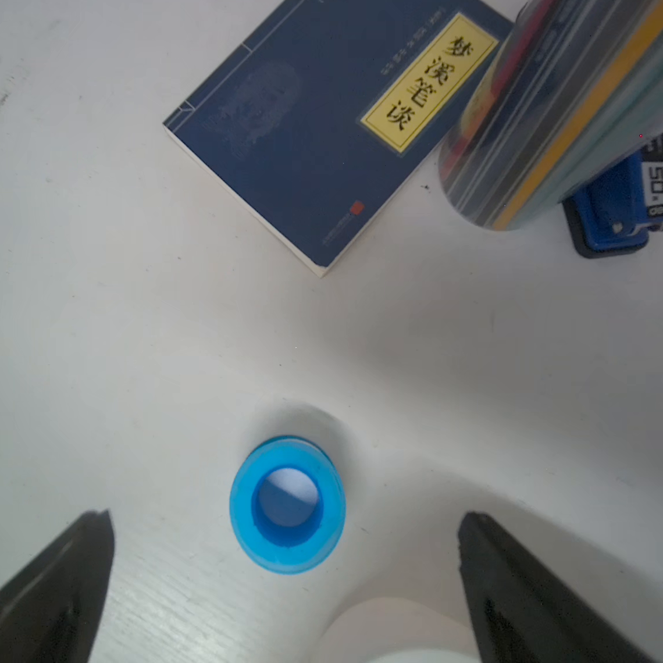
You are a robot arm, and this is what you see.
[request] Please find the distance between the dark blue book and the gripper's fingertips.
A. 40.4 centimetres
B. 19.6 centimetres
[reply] B.
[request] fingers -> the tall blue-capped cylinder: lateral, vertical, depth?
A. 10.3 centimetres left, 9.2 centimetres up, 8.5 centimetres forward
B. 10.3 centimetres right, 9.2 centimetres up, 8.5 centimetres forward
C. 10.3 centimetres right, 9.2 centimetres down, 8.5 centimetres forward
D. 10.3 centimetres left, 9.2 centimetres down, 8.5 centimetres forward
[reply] B.
